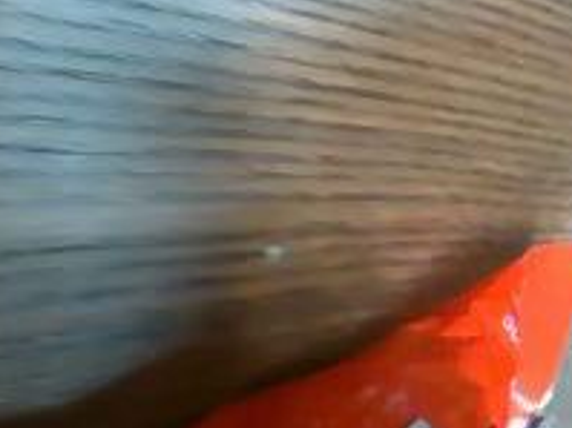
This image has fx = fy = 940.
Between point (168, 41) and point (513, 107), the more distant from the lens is point (513, 107).
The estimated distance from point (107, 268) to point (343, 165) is four centimetres.
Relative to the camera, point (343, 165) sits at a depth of fourteen centimetres.
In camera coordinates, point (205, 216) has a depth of twelve centimetres.
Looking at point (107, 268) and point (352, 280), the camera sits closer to point (107, 268).
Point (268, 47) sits twelve centimetres from the camera.
